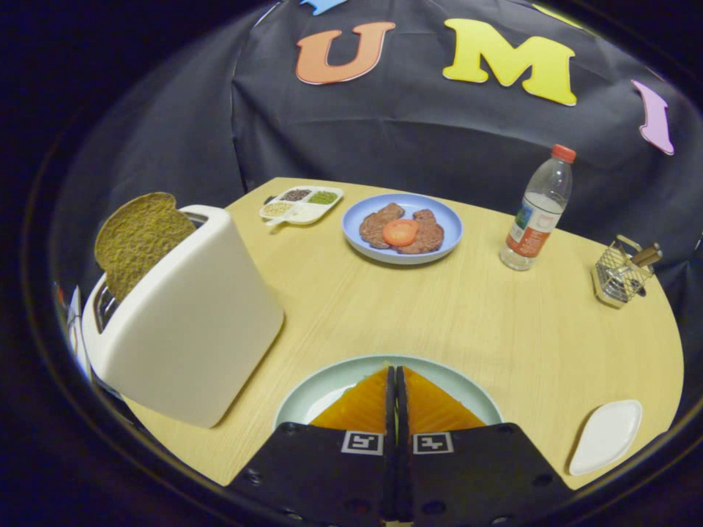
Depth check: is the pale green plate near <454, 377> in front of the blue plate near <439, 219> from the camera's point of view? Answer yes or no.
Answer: Yes.
